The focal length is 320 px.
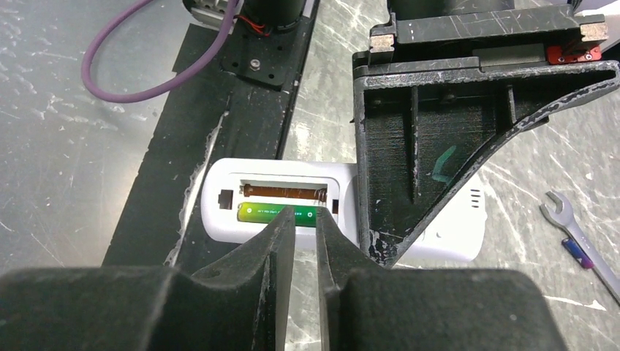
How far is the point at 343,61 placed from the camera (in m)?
0.396

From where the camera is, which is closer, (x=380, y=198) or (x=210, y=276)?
(x=210, y=276)

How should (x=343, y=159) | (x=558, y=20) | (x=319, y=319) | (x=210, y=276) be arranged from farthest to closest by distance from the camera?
(x=343, y=159) > (x=319, y=319) > (x=558, y=20) > (x=210, y=276)

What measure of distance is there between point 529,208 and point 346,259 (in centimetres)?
41.7

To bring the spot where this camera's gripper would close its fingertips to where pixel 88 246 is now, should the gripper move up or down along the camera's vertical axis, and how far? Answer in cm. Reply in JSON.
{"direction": "down", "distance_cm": 4.2}

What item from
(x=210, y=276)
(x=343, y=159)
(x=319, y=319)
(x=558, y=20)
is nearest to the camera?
(x=210, y=276)

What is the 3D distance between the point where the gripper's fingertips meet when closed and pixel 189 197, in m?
0.182

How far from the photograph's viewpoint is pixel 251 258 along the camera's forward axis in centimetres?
8.5

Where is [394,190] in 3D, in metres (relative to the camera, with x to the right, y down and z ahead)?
(0.034, 0.007, 0.138)

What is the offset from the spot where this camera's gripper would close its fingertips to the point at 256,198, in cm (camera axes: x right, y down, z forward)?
(-2.5, -0.6, 1.6)

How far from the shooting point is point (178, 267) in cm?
27.5

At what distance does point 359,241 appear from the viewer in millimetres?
142

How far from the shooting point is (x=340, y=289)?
0.133 feet

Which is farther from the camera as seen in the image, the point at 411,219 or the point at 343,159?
the point at 343,159

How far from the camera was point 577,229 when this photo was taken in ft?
1.339

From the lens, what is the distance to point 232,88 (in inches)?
13.36

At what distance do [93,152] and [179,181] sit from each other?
0.079m

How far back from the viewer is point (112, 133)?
293 millimetres

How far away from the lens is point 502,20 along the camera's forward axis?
0.396 ft

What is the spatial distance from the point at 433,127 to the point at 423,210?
0.118 feet

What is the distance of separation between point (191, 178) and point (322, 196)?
0.185 m

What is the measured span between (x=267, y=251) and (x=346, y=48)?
0.364m

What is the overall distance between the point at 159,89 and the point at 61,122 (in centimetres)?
10.8

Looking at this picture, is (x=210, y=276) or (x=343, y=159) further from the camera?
(x=343, y=159)

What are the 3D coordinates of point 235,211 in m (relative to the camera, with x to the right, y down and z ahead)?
(-0.041, 0.019, 0.162)

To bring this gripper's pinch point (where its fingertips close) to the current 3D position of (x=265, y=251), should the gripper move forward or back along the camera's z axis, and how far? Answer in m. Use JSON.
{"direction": "back", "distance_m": 0.059}

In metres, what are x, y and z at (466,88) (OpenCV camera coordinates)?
(0.061, -0.035, 0.128)
